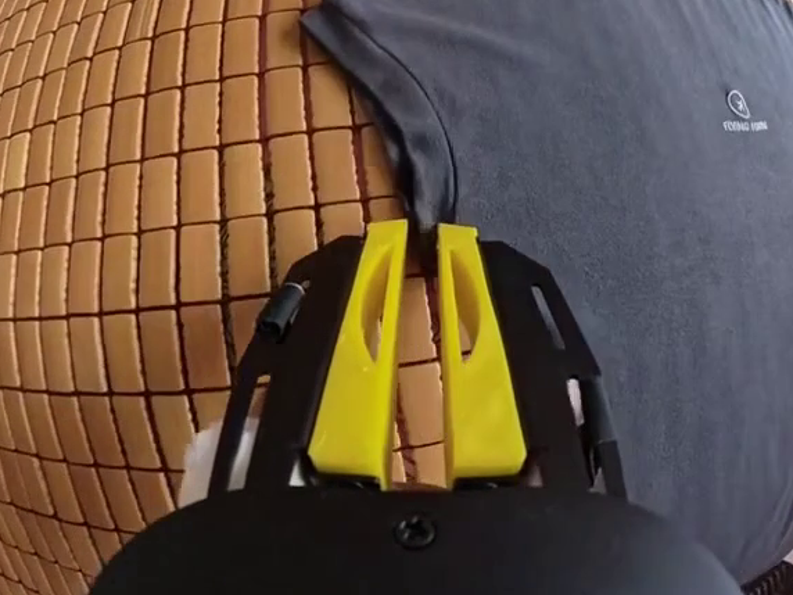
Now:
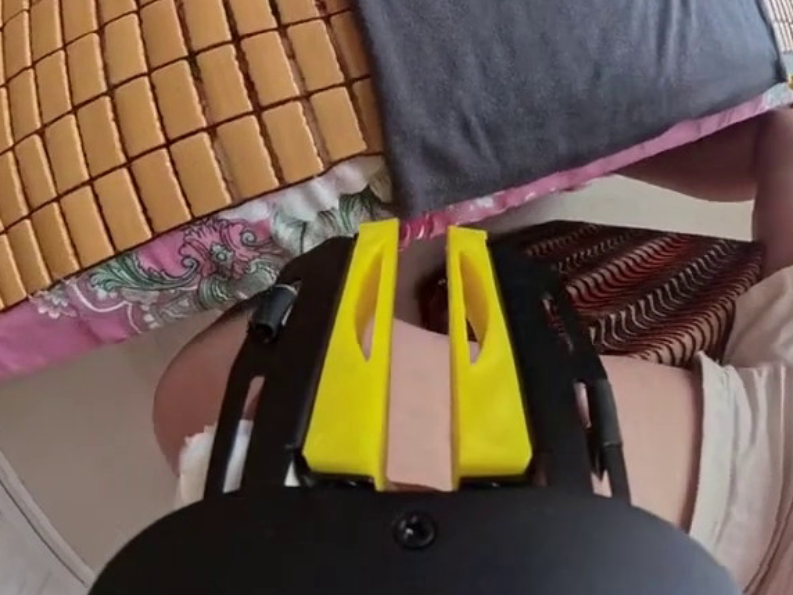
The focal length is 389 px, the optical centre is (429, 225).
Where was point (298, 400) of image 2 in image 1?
on the gripper
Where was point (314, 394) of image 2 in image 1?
on the gripper
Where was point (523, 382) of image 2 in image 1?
on the gripper
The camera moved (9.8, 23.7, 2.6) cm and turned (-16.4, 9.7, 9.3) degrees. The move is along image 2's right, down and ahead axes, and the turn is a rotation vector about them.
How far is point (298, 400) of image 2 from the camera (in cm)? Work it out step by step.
Match in image 1: it moves with the camera, so can't triangulate
Depth ≈ 6.8 cm
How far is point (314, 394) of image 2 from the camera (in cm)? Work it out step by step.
Match in image 1: it moves with the camera, so can't triangulate
Depth ≈ 7.0 cm
